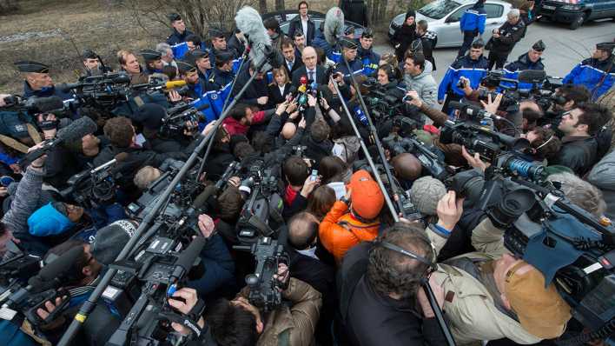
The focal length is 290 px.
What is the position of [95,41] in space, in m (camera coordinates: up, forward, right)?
(5.18, 11.59, -8.33)

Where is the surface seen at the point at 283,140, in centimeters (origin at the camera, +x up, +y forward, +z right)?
(41, 372, -30)

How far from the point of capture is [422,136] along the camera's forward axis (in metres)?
3.39

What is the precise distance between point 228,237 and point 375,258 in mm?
1474

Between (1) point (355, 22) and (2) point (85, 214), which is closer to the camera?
(2) point (85, 214)

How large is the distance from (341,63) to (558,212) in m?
4.78

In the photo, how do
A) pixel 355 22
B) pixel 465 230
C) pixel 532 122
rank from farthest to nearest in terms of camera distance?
1. pixel 355 22
2. pixel 532 122
3. pixel 465 230

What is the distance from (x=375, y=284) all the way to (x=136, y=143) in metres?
3.14

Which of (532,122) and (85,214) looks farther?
(532,122)

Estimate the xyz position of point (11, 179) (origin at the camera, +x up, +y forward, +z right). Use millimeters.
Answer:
(-79, 3576, -3594)

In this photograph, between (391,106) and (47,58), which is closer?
(391,106)

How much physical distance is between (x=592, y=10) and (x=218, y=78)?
14824 millimetres

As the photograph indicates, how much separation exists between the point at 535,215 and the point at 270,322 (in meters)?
1.57

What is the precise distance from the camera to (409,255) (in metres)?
1.47

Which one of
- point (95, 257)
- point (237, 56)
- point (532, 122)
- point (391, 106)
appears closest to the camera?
point (95, 257)

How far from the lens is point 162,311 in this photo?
4.40ft

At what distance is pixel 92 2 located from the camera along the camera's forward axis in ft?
57.4

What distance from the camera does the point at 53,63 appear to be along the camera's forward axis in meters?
9.55

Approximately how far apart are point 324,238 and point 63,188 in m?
2.94

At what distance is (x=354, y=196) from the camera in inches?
89.6

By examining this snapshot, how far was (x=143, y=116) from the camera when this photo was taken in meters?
3.52

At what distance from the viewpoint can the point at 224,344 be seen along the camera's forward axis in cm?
153

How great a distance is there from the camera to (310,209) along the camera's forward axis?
8.91 ft
